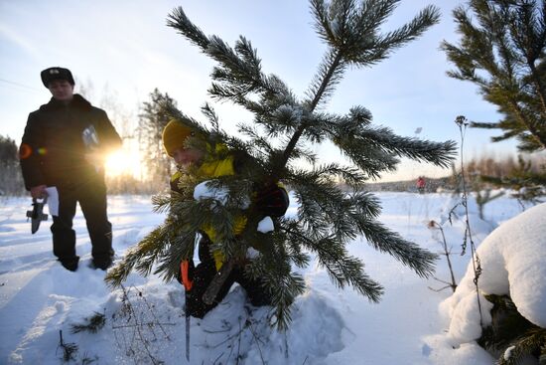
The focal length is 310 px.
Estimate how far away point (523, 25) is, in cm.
253.2
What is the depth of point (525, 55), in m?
2.65
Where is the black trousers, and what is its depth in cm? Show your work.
Pixel: (204, 281)
Edge pixels: (186, 292), (263, 287)
Size in the image = sqrt((263 - 186)**2 + (292 - 287)**2) = 77 px
Actual size ~ 54.6 cm
Distance from the camera = focal length * actual size / size in the image = 310 * 54.6 / 77 = 219.8 cm
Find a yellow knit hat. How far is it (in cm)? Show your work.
Pixel: (175, 136)
Edge pixels: (166, 151), (182, 123)
Size in the image = sqrt((182 - 166)**2 + (151 - 123)**2) = 32 px
Actual size ~ 20.0 cm
Distance from the camera = focal length * actual size / size in the image = 310 * 20.0 / 32 = 193.8 cm
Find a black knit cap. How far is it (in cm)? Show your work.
Pixel: (56, 76)
Edge pixels: (40, 76), (71, 75)
Size in the image = sqrt((71 - 40)**2 + (76 - 75)**2) = 31 px
Actual size ~ 29.5 cm
Distance from the camera = focal length * actual size / size in the image = 310 * 29.5 / 31 = 295.0 cm
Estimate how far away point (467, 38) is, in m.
2.86
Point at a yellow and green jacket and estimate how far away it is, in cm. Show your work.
Pixel: (206, 175)
Edge pixels: (216, 147), (220, 267)
Size in the image = sqrt((220 - 216)**2 + (267 - 147)**2) = 120 px
Actual size ~ 61.7 cm
Distance from the camera = focal length * actual size / size in the image = 310 * 61.7 / 120 = 159.4 cm
